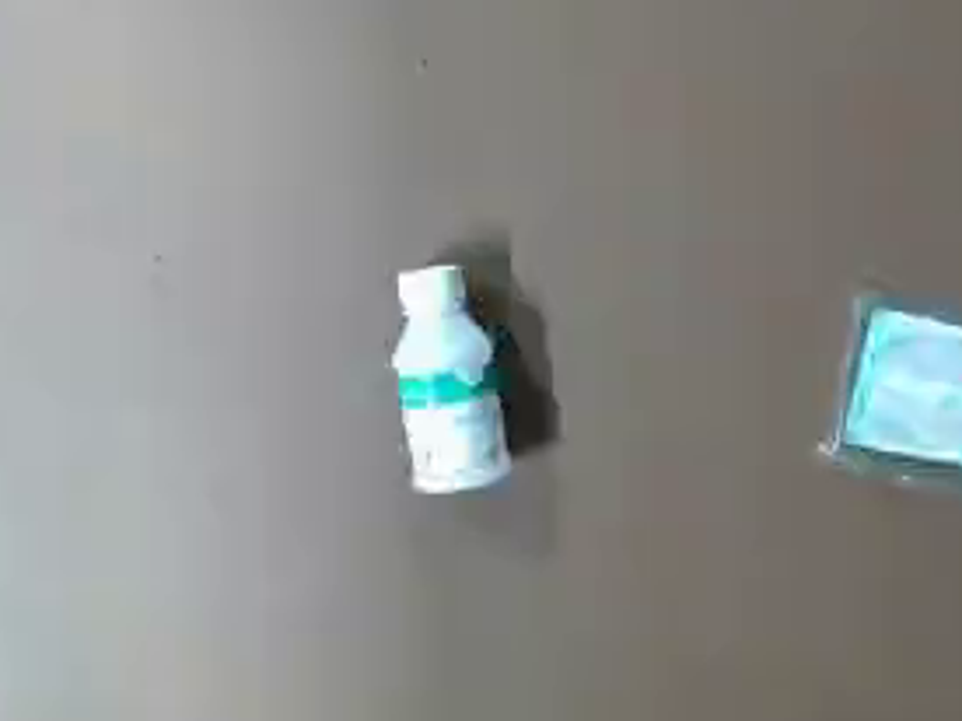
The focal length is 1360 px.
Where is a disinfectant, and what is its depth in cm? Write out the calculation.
Pixel: (449, 383)
Edges: (429, 267), (462, 489)
Size in pixels = √((462 − 429)² + (489 − 267)²) = 224 px
True size ≈ 10.0 cm
Depth = focal length × true size / size in pixels = 1360 × 10.0 / 224 = 60.7 cm
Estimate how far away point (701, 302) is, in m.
0.638
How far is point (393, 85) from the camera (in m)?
0.627
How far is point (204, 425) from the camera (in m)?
0.646
